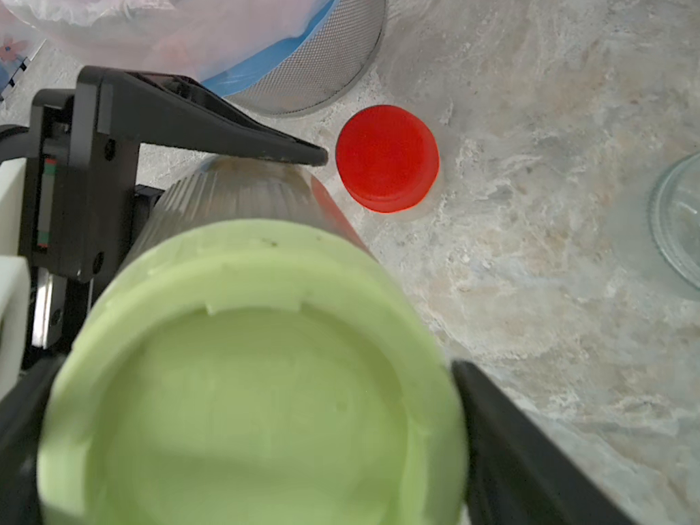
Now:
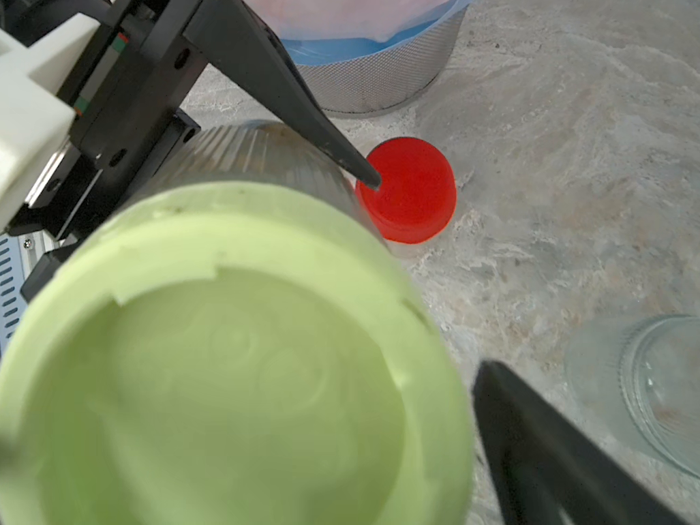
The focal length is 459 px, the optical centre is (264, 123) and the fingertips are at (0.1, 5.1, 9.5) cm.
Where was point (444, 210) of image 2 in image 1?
[427, 158]
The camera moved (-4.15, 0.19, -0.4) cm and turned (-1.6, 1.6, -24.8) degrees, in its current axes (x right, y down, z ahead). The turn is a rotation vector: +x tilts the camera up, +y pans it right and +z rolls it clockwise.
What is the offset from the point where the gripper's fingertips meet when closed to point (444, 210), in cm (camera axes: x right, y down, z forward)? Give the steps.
In image 1: (427, 158)
Lens distortion: small
With the camera's turn undone = (427, 158) rotated by (1.6, -1.6, 24.8) degrees = (386, 207)
Shift in x = 386 − 444 = -58 px
Pixels from centre = 386 − 264 = 122 px
Depth = (focal length × move right − pixels from centre × move ahead) ÷ shift = (459 × (-4.15) − 122 × (-0.4)) ÷ (-58) = (-1904.85 − (-48.8)) ÷ (-58) = -1856.05 ÷ (-58) = 32.0 cm
Right of the camera ≈ 12.6 cm
Down from the camera ≈ 5.6 cm
Offset = (right, down, depth) − fingertips = (12.6, 5.6, 32.0) − (0.1, 5.1, 9.5) = (12.5, 0.5, 22.5) cm
Between the fingers? no
